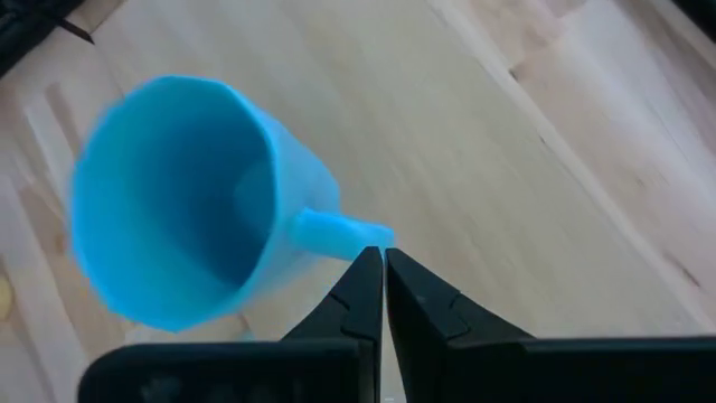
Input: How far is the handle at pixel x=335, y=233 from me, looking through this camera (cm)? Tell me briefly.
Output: About 12.7 centimetres.
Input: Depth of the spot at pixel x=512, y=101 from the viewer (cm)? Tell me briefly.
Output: I'd estimate 19.2 centimetres.
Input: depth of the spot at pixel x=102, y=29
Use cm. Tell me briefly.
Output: 26.4 centimetres or so.
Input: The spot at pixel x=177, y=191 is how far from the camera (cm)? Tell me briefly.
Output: Depth: 16.6 centimetres.
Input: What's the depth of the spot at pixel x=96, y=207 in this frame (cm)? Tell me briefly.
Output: Maybe 13.9 centimetres.
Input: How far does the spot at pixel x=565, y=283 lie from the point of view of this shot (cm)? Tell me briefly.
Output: 17.8 centimetres.
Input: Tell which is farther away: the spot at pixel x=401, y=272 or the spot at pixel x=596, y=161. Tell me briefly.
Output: The spot at pixel x=596, y=161.
